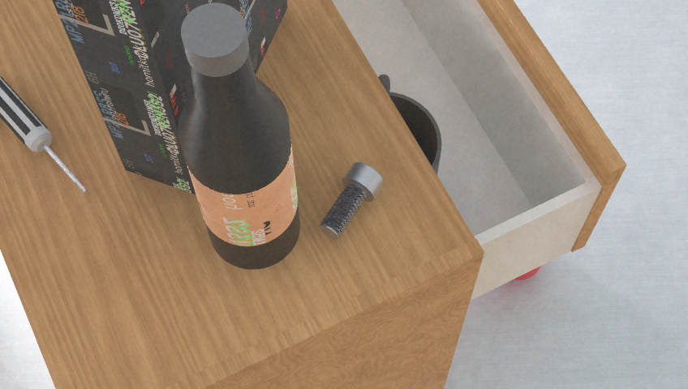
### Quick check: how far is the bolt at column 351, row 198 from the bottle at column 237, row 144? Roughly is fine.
I'd say 155mm.

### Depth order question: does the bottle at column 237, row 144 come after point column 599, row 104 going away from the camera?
nope

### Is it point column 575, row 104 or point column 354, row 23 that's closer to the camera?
Point column 575, row 104 sits closer.

